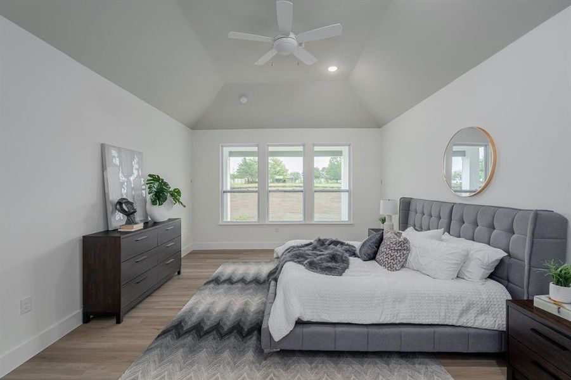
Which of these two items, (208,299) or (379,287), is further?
(208,299)

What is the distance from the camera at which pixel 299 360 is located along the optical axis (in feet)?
6.95

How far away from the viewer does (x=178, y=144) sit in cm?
518

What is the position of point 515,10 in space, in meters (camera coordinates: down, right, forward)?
(-1.42, 1.82, 2.08)

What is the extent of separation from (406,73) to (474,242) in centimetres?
235

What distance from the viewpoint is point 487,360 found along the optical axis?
2.14 metres

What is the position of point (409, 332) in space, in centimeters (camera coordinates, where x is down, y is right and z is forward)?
(114, 99, 210)

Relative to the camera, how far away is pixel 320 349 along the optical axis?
2.12 meters

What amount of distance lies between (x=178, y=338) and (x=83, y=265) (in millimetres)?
1251

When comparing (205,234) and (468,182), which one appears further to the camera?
(205,234)

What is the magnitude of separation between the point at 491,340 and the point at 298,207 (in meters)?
4.24

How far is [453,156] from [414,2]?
1709mm

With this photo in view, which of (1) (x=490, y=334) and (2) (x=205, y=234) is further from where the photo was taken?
(2) (x=205, y=234)

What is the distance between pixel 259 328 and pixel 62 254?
2.01 m

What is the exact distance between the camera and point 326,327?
212cm

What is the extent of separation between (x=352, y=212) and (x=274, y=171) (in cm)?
200

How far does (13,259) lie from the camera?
6.76 feet

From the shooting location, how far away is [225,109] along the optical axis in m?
5.46

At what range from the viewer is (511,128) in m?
2.36

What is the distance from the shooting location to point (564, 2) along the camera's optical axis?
1865mm

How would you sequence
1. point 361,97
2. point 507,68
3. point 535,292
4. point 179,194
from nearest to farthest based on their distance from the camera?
point 535,292 < point 507,68 < point 179,194 < point 361,97

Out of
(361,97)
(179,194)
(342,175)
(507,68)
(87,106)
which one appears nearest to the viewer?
(507,68)

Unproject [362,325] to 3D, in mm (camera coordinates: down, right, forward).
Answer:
(1102, 627, 2129)
